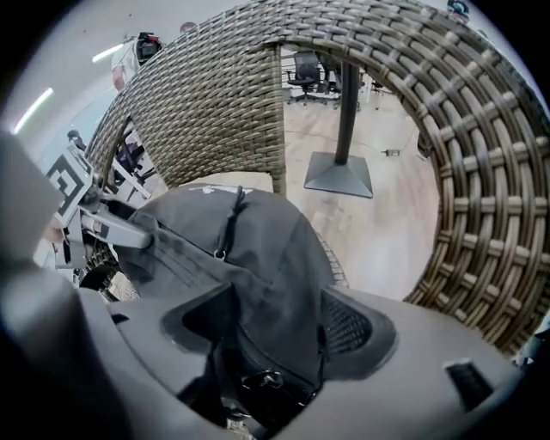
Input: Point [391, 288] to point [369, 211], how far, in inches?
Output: Around 15.6 in, point to point.
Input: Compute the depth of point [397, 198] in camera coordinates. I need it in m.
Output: That's 0.634 m.
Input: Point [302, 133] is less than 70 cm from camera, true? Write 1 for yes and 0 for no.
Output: 0
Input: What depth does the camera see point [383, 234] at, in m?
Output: 0.543 m, roughly.
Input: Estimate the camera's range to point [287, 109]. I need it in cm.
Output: Roughly 182.3 cm.
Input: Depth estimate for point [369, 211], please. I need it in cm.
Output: 61.8 cm, roughly.
